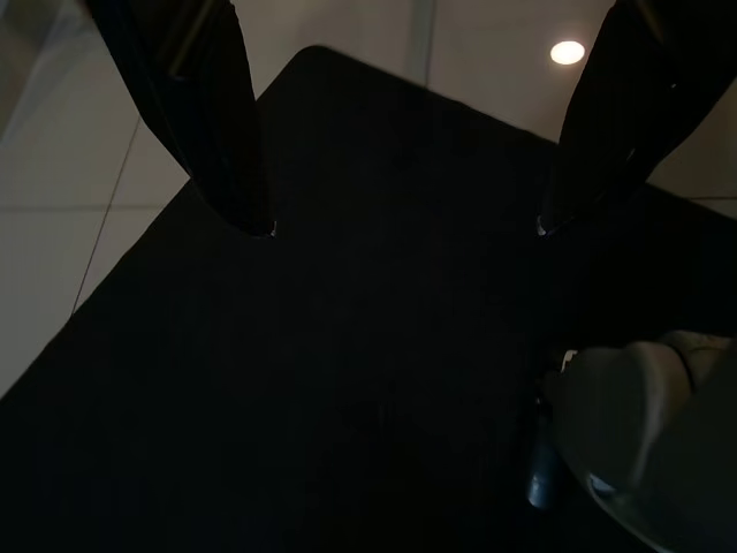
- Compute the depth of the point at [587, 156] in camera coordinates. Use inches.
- 3.6 inches.
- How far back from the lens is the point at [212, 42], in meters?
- 0.071 meters.
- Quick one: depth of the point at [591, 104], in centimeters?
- 8.9 centimeters.
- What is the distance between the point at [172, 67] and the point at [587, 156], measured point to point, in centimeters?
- 7.7 centimeters.
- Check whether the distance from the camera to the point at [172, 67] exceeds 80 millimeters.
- No.
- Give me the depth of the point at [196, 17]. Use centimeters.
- 6.9 centimeters.
